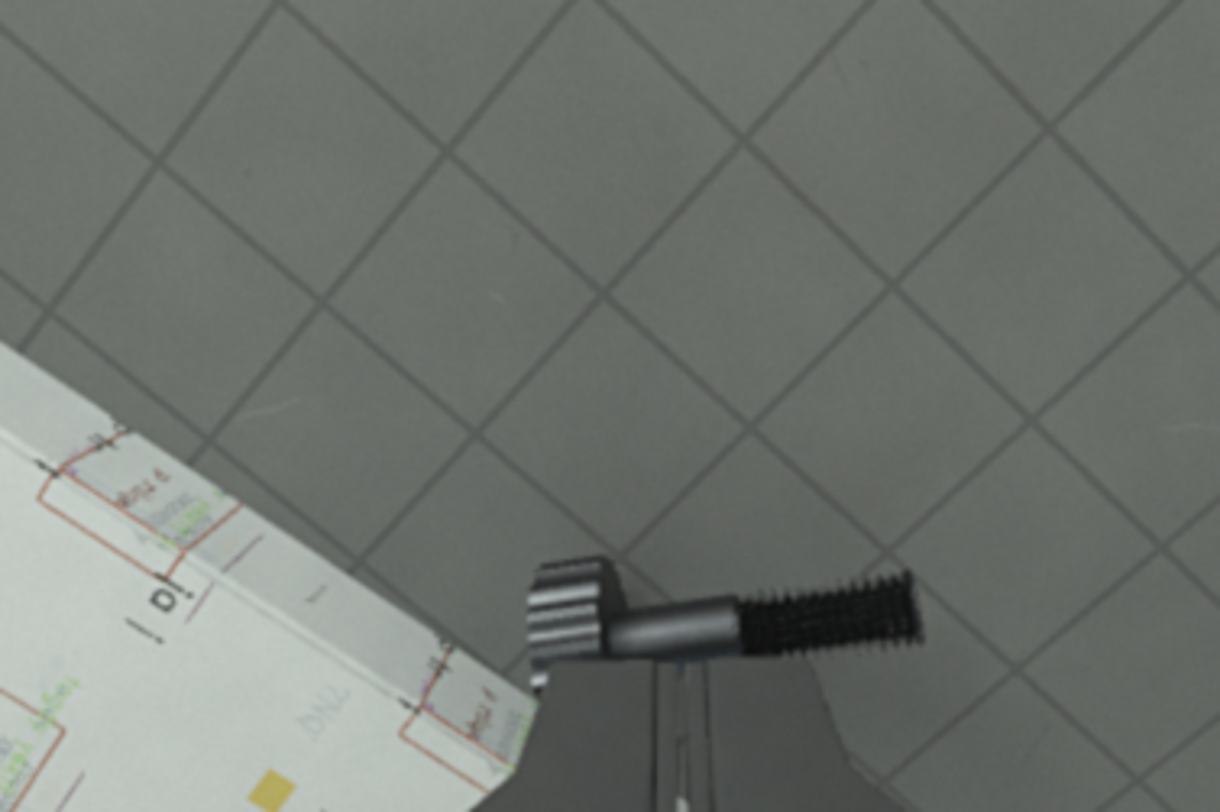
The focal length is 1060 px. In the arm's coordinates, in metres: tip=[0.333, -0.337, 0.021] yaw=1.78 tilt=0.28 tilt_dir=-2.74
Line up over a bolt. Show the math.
Bolt: pixel (713, 625)
Where the gripper would land: (697, 561)
Error right in the picture: about 0.003 m
Error up in the picture: about -0.002 m
Picture right, in the arm's axes = (cos(yaw), sin(yaw)) = (cos(1.78), sin(1.78)) = (-0.208, 0.978)
Picture up, in the arm's axes = (-sin(yaw), cos(yaw)) = (-0.978, -0.208)
Move = error right * picture right + error up * picture up = 0.003 * (-0.208, 0.978) + (-0.002) * (-0.978, -0.208) = (0.001, 0.003) m
Goal = tip + move = (0.333, -0.337) + (0.001, 0.003) = (0.334, -0.334) m
Distance to move = sqrt(0.001^2 + 0.003^2) = 0.003 m
Lined up before moving (within 0.02 m)? 0.003 < 0.02, so yes
